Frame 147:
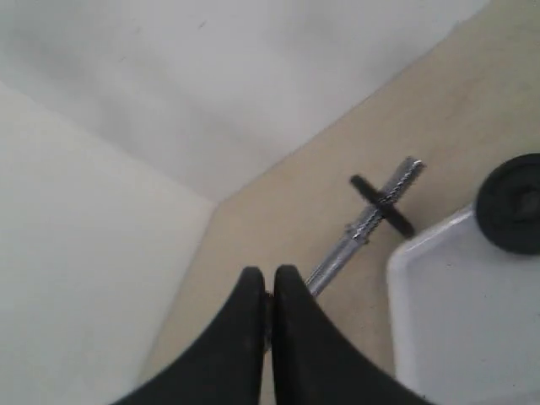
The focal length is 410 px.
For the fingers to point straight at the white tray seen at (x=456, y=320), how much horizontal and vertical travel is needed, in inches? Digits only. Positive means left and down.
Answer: [-6.7, 6.7]
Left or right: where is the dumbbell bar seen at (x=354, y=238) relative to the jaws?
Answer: right
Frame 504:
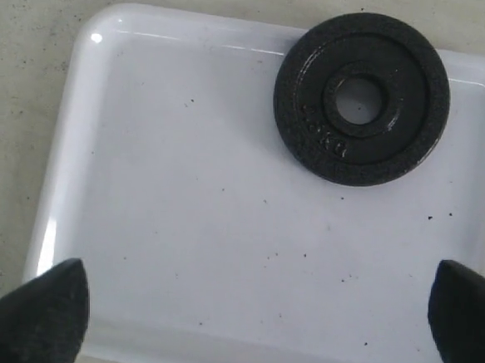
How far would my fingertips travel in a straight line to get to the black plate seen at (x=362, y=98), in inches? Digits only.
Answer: 5.3
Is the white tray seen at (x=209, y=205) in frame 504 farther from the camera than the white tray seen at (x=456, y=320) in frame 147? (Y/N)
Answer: N
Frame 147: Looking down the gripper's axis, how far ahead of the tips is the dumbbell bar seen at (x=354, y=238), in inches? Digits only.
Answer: 12.6
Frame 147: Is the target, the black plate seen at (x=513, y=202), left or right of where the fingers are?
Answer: right
